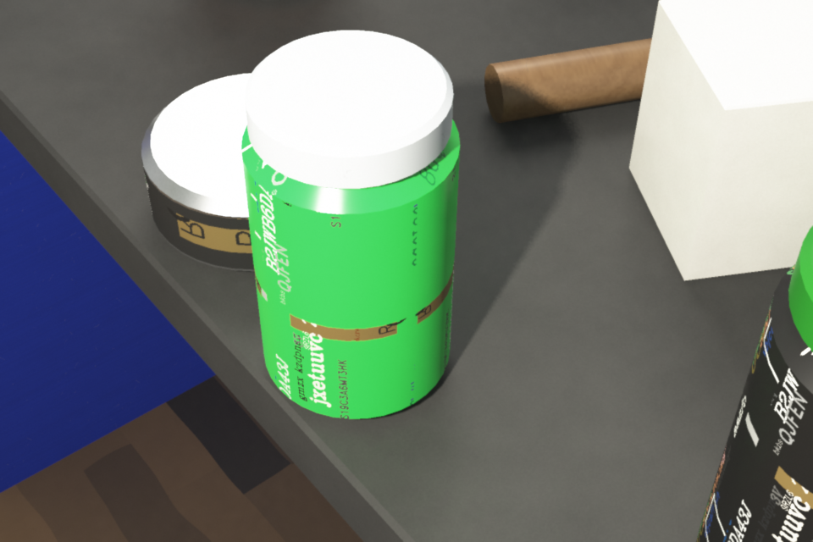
[request] Distance of the jar seen at (352, 219) from the lens?
(A) 611 mm (B) 332 mm
[reply] B
[request] Estimate the distance between the camera and the surface at (174, 413).
(A) 1281 mm (B) 2470 mm
[reply] A
[request] Which sits further from the lens, the surface at (235, 177) or the surface at (361, 222)?
(A) the surface at (361, 222) (B) the surface at (235, 177)
[reply] B
[request] How far is it from the jar seen at (352, 219) over to the surface at (268, 391)?
(A) 102 mm (B) 183 mm
[reply] A
[request] Which is the closer of the two, the surface at (268, 391) or the surface at (378, 246)?
(A) the surface at (378, 246) (B) the surface at (268, 391)
[reply] A
[request] What's the spatial distance between the surface at (791, 69) and the surface at (378, 246)?
(A) 72 mm (B) 109 mm (C) 165 mm
[reply] C
[request] Say the depth of the surface at (791, 69).
(A) 891 mm (B) 408 mm (C) 1947 mm
[reply] B
